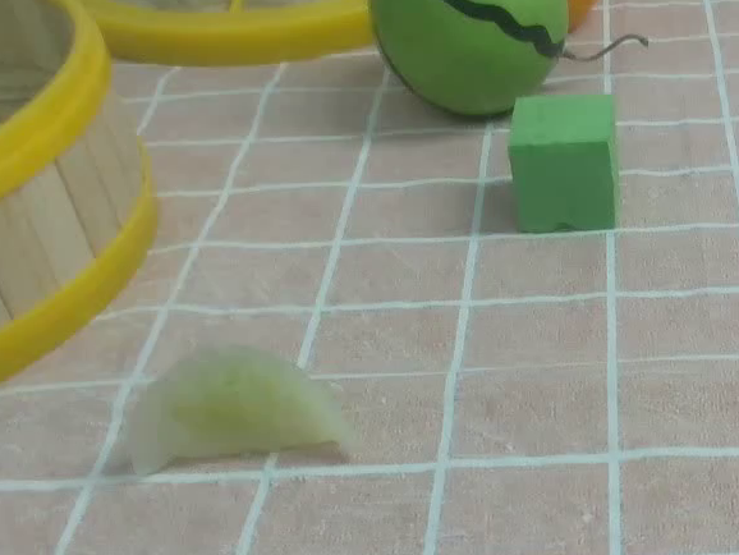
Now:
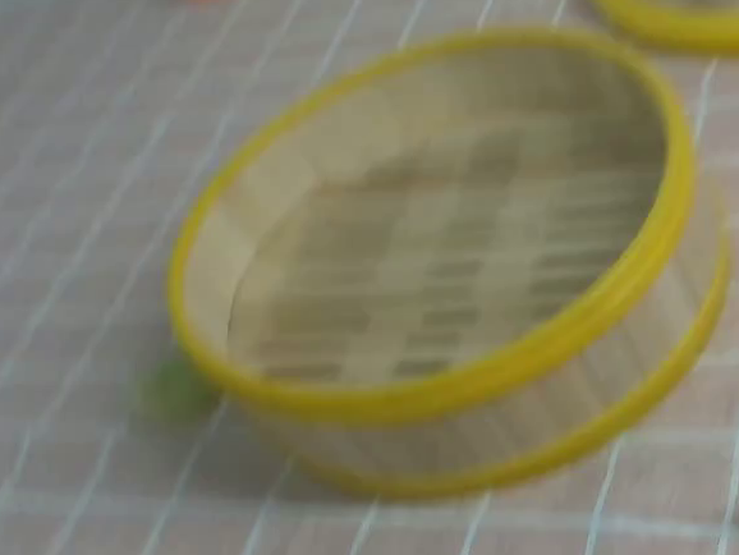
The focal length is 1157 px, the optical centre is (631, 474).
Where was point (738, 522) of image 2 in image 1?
[109, 470]
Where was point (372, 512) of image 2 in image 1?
out of view
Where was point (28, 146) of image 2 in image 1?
out of view
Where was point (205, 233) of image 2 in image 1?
out of view
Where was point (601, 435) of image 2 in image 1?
out of view
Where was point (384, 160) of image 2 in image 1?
out of view
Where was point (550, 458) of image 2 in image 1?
out of view
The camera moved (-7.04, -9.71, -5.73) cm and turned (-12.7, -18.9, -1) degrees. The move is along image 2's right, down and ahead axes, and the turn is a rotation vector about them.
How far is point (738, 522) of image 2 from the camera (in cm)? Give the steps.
Match in image 1: (109, 470)
Lens distortion: small
With the camera's turn undone = (109, 470) rotated by (12.7, 18.9, 1) degrees = (518, 213)
Parallax in y = 213 − 522 = -309 px
Pixels from centre = 213 − 474 = -261 px
Depth = (focal length × move down − pixels from centre × move ahead) ÷ parallax = (1157 × (-9.71) − (-261) × (-5.73)) ÷ (-309) = (-11234.47 − 1495.53) ÷ (-309) = -12730 ÷ (-309) = 41.2 cm
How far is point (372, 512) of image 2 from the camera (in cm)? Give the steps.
Match in image 1: out of view, so can't triangulate
Depth by eye ≈ 45.9 cm
